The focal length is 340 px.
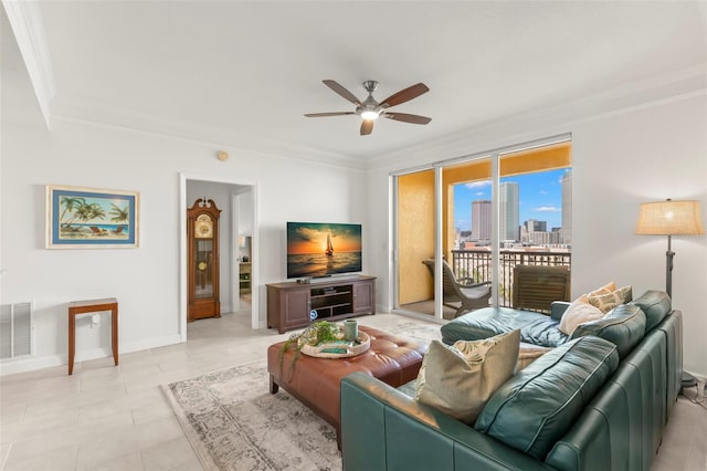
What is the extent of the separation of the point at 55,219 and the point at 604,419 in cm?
451

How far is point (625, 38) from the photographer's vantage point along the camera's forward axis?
94.7 inches

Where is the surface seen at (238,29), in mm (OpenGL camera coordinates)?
(-785, 1400, -2311)

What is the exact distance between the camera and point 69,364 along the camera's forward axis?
317 centimetres

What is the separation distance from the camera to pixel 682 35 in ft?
7.82

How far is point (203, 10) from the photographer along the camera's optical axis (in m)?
2.12

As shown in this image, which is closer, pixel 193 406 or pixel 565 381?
pixel 565 381

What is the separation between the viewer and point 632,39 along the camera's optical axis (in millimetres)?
2416

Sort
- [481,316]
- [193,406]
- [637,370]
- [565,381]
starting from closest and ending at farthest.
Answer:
1. [565,381]
2. [637,370]
3. [193,406]
4. [481,316]

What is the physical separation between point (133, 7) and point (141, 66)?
2.65ft

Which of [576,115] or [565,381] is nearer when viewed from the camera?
[565,381]

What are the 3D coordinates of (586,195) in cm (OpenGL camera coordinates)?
(242, 42, -354)

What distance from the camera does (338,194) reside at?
576cm

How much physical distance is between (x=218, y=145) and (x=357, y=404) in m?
4.03

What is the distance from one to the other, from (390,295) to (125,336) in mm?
3747

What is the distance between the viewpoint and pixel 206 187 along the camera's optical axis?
5.64m

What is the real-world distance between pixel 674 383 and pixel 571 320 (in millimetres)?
666

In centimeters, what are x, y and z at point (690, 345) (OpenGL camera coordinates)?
(298, -97, -300)

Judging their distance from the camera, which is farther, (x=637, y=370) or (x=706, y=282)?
(x=706, y=282)

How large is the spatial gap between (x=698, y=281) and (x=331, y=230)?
410 centimetres

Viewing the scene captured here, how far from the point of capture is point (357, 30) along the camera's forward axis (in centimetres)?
232

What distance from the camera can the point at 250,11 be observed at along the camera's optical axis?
213 cm

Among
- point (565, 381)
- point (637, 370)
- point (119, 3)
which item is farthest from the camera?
point (119, 3)
